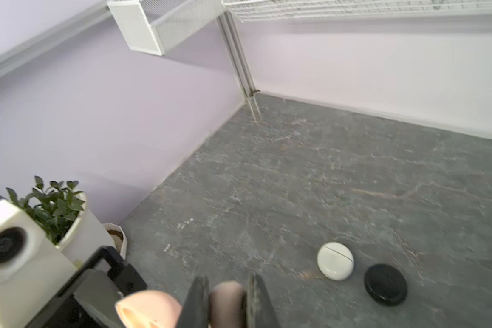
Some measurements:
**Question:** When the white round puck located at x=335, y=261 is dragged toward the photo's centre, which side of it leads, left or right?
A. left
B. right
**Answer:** A. left

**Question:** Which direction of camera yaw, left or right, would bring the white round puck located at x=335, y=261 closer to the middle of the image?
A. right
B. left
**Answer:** A. right

